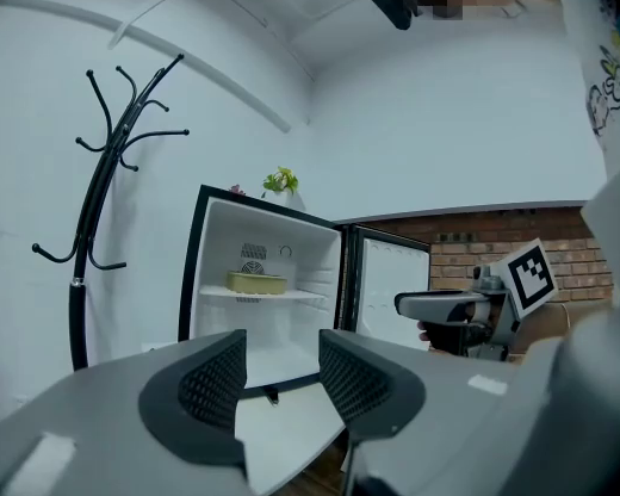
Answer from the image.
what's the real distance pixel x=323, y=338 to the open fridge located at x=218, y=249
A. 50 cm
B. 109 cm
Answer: A
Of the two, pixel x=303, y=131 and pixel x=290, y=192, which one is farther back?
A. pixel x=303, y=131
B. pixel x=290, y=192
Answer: A
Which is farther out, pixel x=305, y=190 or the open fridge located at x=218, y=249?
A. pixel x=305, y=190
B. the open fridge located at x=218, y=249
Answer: A
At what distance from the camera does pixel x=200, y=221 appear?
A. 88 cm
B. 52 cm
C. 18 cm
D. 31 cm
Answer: D
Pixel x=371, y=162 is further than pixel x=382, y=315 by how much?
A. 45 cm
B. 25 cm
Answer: A
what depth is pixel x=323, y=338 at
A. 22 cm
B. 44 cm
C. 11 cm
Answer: C
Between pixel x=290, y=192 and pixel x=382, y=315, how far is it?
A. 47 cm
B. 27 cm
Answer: A
